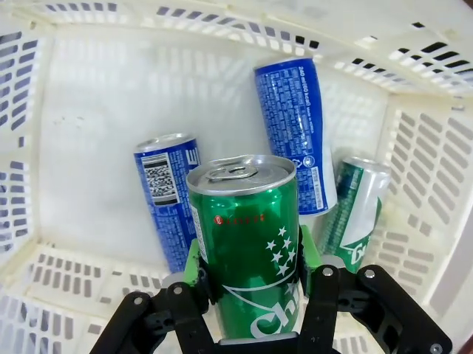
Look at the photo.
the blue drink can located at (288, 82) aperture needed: 0.044 meters
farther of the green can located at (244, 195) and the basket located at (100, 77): the basket
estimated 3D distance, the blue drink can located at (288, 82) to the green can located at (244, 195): 0.123 meters
